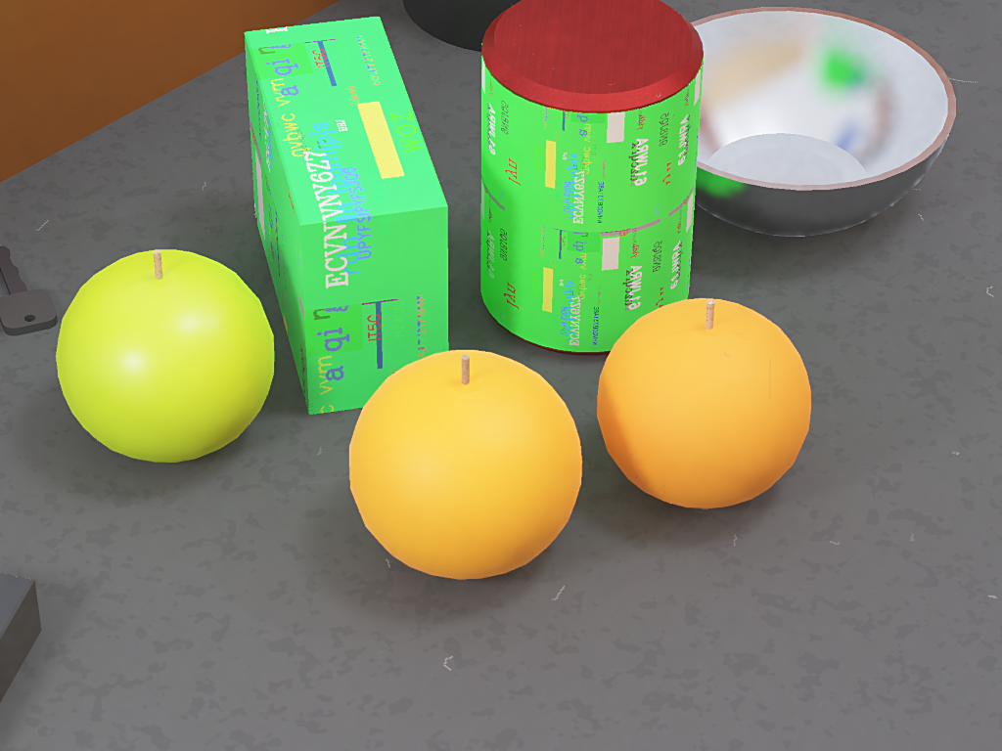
Find out if the box at x=345, y=207 is farther than 25 inches from the camera
Reply YES or NO.

YES

the depth at the can at x=587, y=167? Answer in inches. No need to be exact. Just the number.

37

Tell which is farther away: the surface at x=398, y=380 or the bowl at x=813, y=119.

bowl at x=813, y=119

